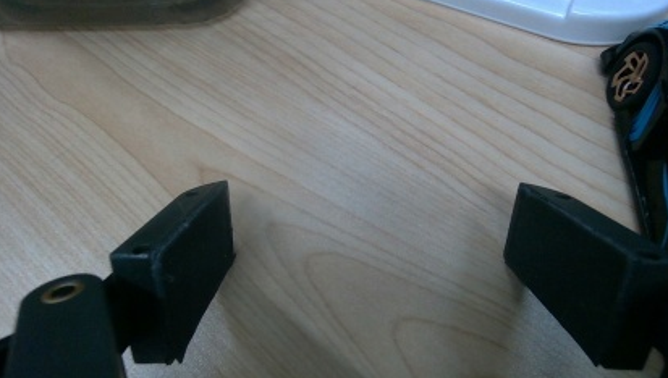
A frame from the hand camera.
Operator: Looking at this photo, what's the depth of the spot at pixel (503, 188)? Measure in centimeters. Digits only.
Robot: 11.1
Operator: Looking at this photo, what's the depth of the spot at pixel (353, 136)? Measure in centimeters. Digits only.
Robot: 12.1
Operator: Looking at this photo, what's the depth of the spot at pixel (364, 60)? Measure in centimeters. Digits only.
Robot: 13.7
Operator: Looking at this photo, what's the depth of the spot at pixel (641, 359)? Measure in centimeters. Digits only.
Robot: 6.2
Operator: Looking at this photo, what's the depth of the spot at pixel (539, 260)? Measure in centimeters. Digits only.
Robot: 7.8
Operator: Looking at this photo, what's the depth of the spot at pixel (413, 338)? Measure in centimeters. Digits only.
Robot: 9.1
